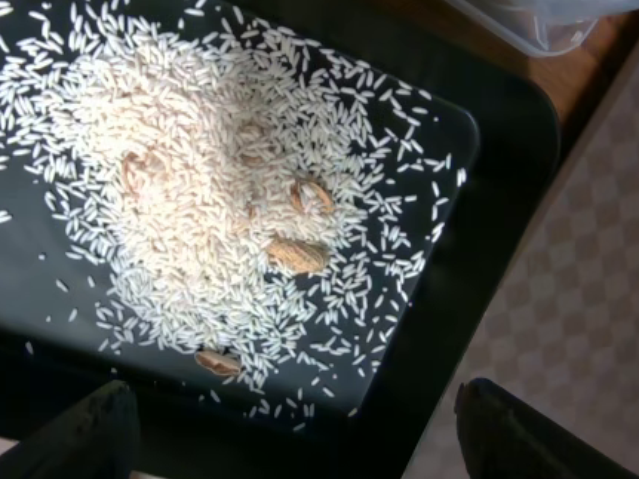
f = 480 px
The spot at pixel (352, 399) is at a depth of 232 millimeters.
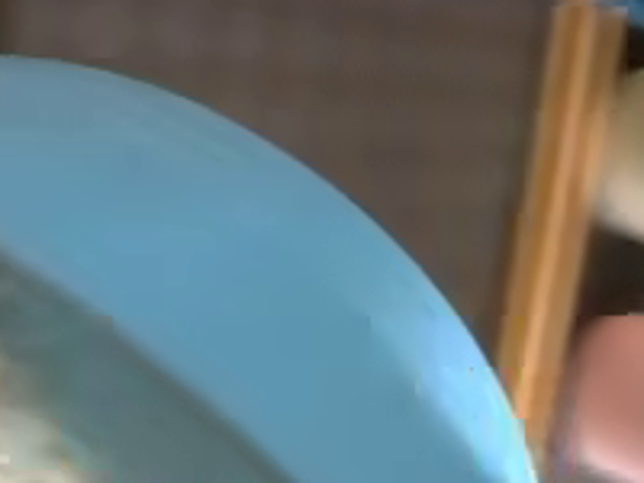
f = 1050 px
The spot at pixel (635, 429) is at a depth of 334 millimeters.
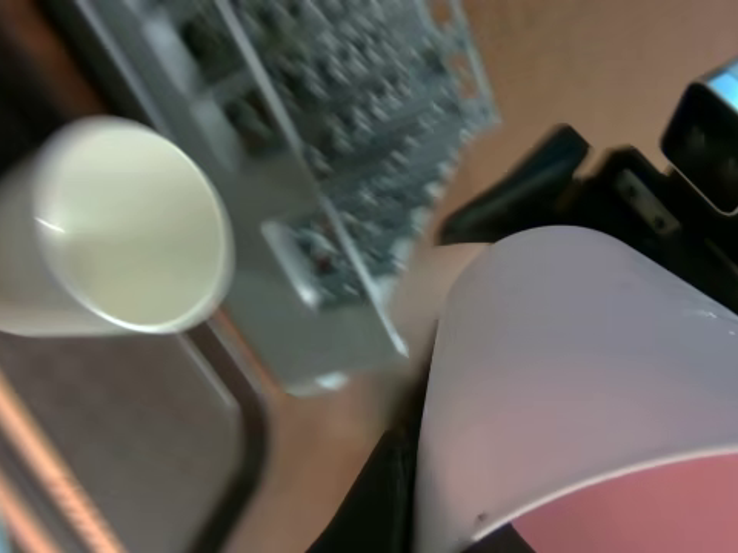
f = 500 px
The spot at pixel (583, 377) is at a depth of 71 millimeters.
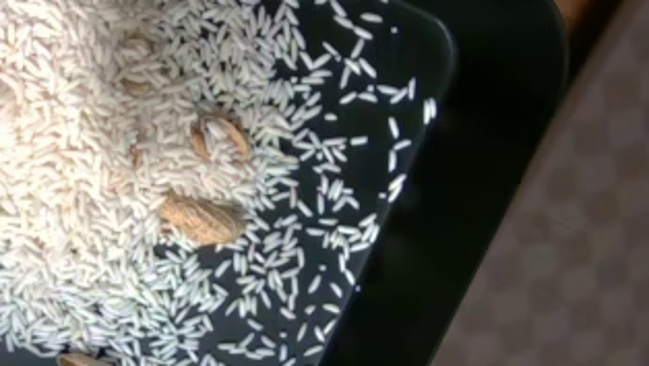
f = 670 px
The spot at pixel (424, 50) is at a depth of 216 millimeters.
